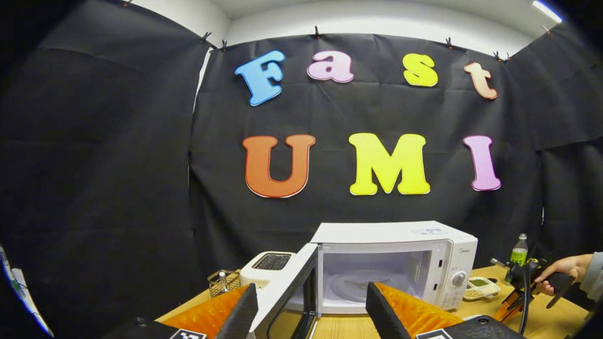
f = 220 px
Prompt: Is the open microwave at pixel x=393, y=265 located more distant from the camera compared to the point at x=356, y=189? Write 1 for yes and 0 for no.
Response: 0

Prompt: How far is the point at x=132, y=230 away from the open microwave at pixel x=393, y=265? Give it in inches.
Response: Roughly 36.2 in.

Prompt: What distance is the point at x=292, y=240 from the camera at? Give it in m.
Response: 0.824 m or so.

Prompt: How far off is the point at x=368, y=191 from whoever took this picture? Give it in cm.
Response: The point at x=368, y=191 sits about 84.1 cm away.

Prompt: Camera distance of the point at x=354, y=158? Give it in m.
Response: 0.879 m, roughly.

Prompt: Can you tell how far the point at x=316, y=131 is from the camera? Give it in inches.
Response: The camera is 36.3 in from the point at x=316, y=131.

